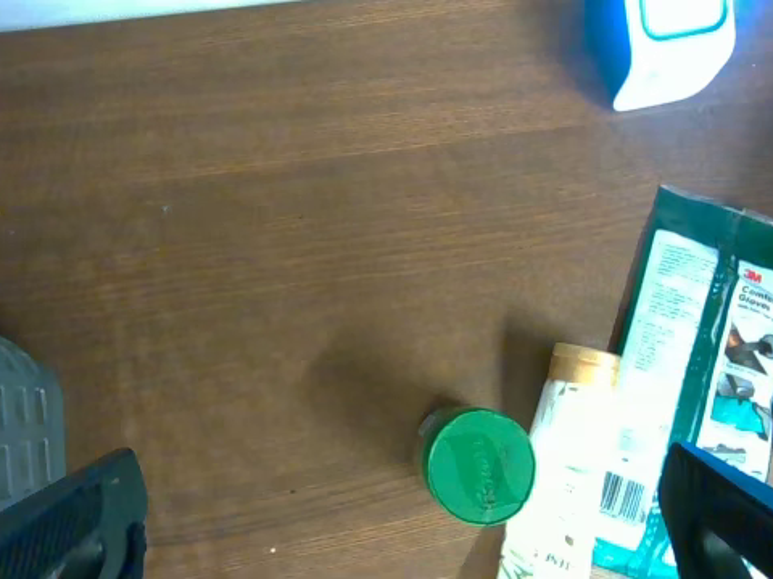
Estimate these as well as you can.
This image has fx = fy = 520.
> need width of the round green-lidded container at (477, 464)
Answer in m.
0.068
